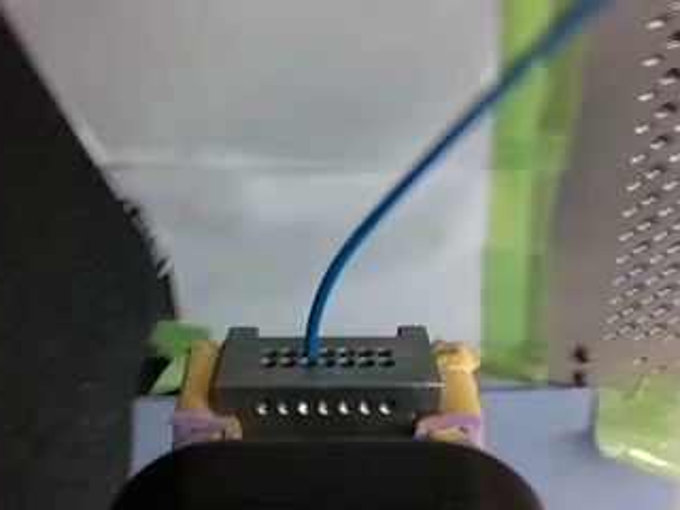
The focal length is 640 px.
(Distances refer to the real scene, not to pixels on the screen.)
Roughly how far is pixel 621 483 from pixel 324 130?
410mm

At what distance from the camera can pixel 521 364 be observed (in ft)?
1.689

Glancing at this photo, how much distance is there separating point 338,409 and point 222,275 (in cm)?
42.0

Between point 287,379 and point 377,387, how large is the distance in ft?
0.051

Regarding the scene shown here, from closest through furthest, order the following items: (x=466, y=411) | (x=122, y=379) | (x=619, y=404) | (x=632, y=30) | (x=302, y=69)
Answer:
(x=466, y=411)
(x=632, y=30)
(x=302, y=69)
(x=122, y=379)
(x=619, y=404)

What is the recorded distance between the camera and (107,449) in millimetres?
424

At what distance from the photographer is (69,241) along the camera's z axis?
452 mm

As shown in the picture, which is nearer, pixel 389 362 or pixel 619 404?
pixel 389 362

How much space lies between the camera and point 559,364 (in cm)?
50.9

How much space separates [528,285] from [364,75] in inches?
7.56

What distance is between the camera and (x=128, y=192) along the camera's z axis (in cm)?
49.0

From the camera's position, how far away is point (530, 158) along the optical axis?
0.382 m

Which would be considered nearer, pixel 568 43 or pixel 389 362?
pixel 389 362

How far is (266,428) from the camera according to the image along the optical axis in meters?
0.113

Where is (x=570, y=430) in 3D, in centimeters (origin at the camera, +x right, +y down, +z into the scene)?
(19.5, 14.8, 54.5)

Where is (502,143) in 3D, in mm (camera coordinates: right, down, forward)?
(94, -65, 377)

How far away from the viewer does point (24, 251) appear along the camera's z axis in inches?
16.38

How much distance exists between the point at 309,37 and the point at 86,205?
8.62 inches

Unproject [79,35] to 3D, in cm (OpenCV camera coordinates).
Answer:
(-15.6, -13.2, 38.5)

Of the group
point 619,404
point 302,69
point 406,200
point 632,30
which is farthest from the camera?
point 619,404

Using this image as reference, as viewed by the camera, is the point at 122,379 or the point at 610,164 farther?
the point at 122,379

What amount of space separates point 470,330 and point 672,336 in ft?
0.464

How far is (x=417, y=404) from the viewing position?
111 millimetres
